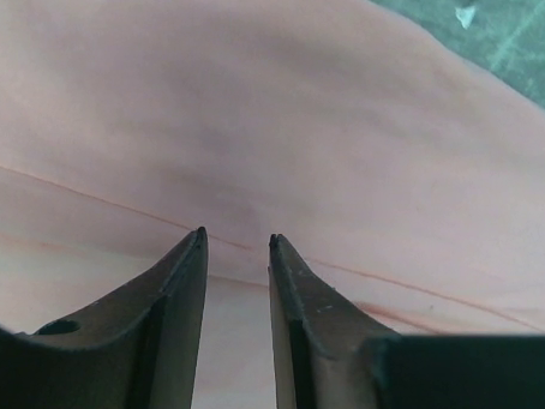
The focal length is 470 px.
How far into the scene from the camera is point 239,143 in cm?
17.0

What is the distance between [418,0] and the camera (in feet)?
0.581

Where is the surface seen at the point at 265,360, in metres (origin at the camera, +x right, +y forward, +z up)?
(-0.003, 0.212, -0.070)

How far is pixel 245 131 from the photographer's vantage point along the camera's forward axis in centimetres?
16.9

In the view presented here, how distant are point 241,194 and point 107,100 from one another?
5.9cm

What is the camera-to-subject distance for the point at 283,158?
7.04 inches

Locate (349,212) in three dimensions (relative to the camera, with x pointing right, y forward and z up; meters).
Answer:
(0.033, 0.200, -0.003)

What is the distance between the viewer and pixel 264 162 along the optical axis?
0.176m

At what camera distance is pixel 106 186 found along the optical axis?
0.514 feet

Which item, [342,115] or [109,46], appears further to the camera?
[342,115]

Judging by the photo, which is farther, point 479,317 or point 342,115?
point 479,317

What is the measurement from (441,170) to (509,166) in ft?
0.136

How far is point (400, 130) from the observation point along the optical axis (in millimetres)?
195

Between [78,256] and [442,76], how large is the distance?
158 mm

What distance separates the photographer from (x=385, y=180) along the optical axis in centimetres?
20.1

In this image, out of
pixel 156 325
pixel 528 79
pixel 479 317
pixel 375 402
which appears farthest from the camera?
pixel 479 317

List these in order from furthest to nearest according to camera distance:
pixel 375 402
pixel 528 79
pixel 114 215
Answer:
pixel 528 79
pixel 114 215
pixel 375 402

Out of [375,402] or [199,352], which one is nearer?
[375,402]

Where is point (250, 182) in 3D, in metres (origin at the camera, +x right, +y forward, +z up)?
(-0.008, 0.177, 0.008)

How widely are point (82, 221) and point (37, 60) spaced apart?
0.054 m

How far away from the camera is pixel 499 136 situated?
218mm

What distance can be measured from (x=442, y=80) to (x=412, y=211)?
0.058 m

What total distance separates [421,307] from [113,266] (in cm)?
15.2
